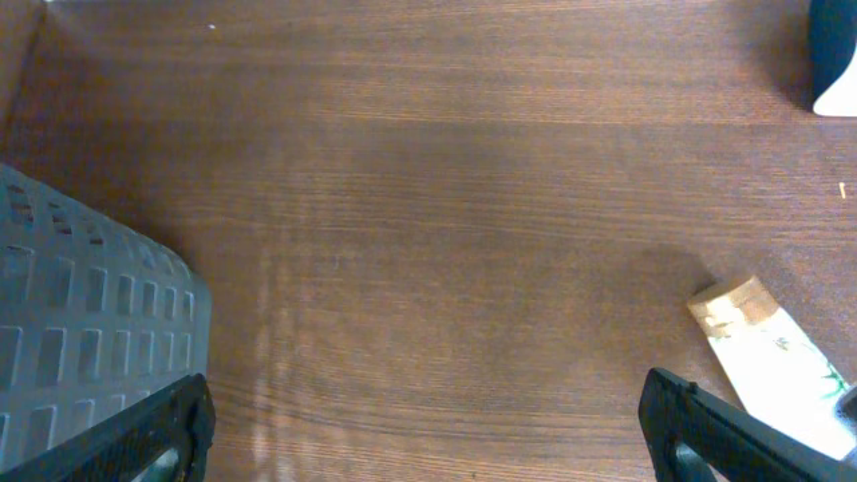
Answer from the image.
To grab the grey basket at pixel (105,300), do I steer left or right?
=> Left
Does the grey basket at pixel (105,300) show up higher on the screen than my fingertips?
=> Yes
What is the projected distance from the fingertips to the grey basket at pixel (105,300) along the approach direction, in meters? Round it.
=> 0.13 meters
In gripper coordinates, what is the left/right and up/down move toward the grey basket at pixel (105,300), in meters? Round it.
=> 0.18 meters left and 0.06 meters down
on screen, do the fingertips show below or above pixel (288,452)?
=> Above
